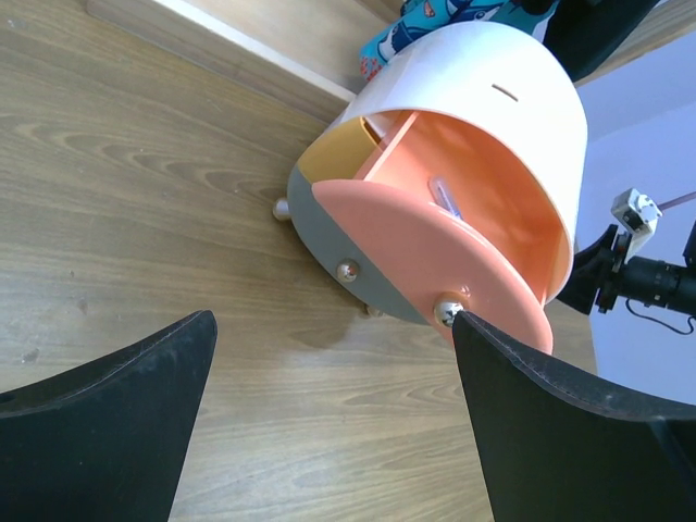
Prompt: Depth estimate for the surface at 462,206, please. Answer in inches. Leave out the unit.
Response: 13.7

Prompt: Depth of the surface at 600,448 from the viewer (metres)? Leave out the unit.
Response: 0.063

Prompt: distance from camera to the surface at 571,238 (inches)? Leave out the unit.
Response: 11.9

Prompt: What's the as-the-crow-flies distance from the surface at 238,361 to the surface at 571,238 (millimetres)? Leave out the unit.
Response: 292

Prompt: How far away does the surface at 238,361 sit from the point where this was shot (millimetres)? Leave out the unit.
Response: 385

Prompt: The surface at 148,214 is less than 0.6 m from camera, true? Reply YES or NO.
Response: YES

